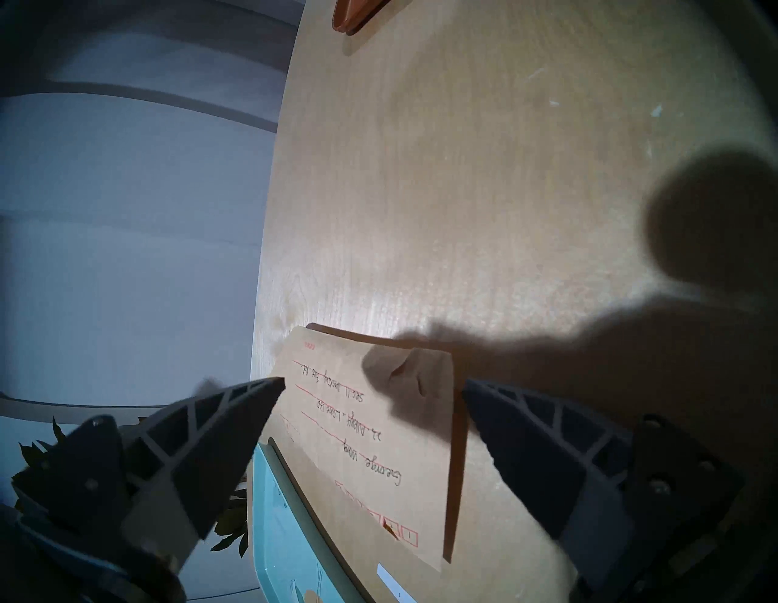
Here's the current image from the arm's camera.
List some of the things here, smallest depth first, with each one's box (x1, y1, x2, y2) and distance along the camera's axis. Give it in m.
light blue tray: [252, 444, 364, 603]; 0.262 m
green leafy plant: [211, 489, 248, 558]; 0.916 m

